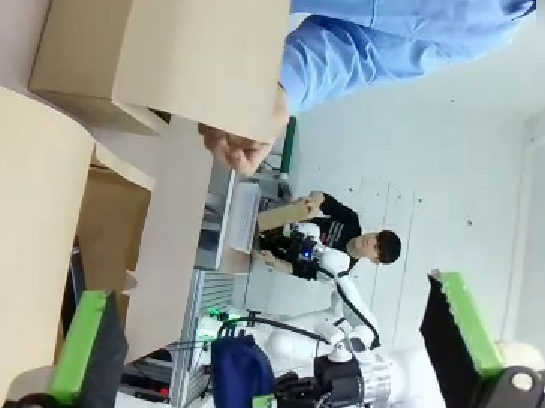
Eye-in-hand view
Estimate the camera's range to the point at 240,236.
238.8 cm
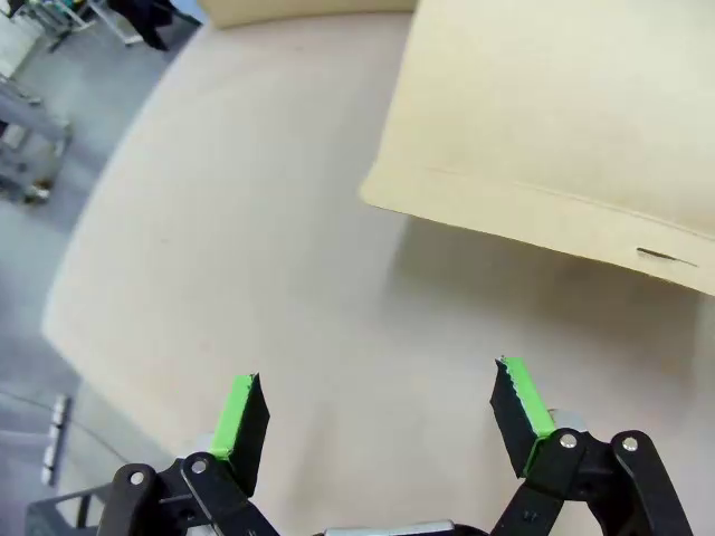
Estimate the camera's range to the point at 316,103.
28.5 cm
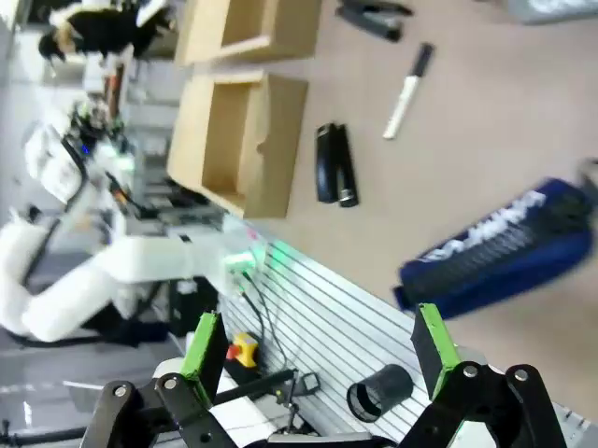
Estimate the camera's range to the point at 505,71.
28.8 cm
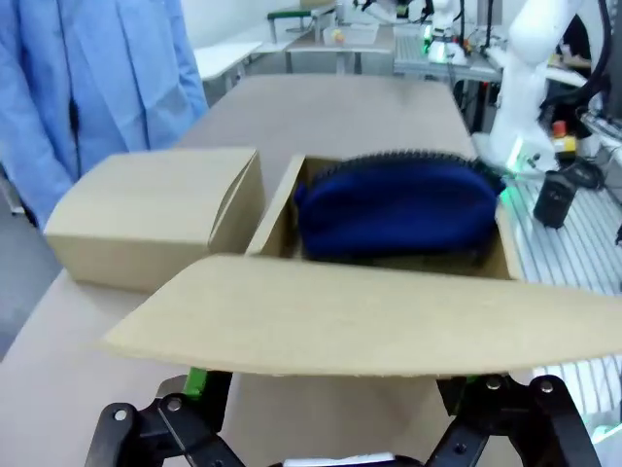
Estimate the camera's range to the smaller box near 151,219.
33.6 cm
